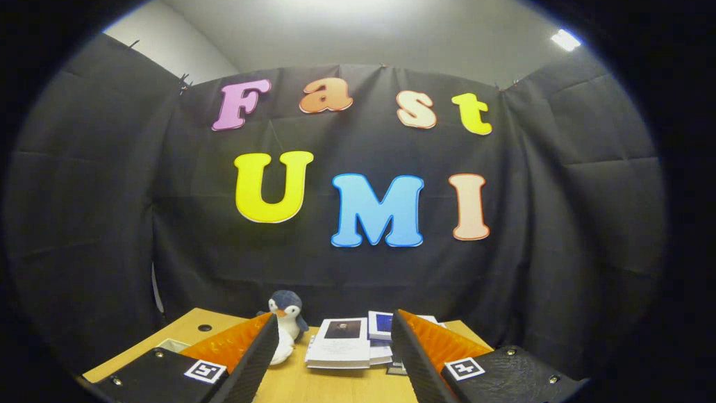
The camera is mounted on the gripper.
Question: the depth at the small plush penguin located at column 287, row 319? Answer in a sentence.
Answer: The distance from the camera to the small plush penguin located at column 287, row 319 comes out to 59.0 cm.

Question: From where this photo was taken, how far away is the blue cover located at column 380, row 324? Answer in a sentence.
Answer: The range from the camera to the blue cover located at column 380, row 324 is 57.5 cm.

Question: How far is the point at column 261, row 162 from where the picture was taken? Answer in a sentence.
Answer: From the lens, the point at column 261, row 162 is about 89.1 cm away.

Question: Is the distance from the camera to the point at column 173, row 121 greater than the distance to the point at column 267, row 379? Reply YES or NO.
Answer: YES.

Question: Quick one: depth of the point at column 348, row 131? Answer in a sentence.
Answer: The distance from the camera to the point at column 348, row 131 comes out to 92.9 cm.

Question: What is the distance between the camera and the point at column 257, row 212? Answer in a sentence.
Answer: From the viewpoint of this photo, the point at column 257, row 212 is 86.7 cm away.

Question: distance the blue cover located at column 380, row 324 and the small plush penguin located at column 287, row 319
Answer in a sentence.
Answer: The blue cover located at column 380, row 324 and the small plush penguin located at column 287, row 319 sit about 28.9 cm from each other.

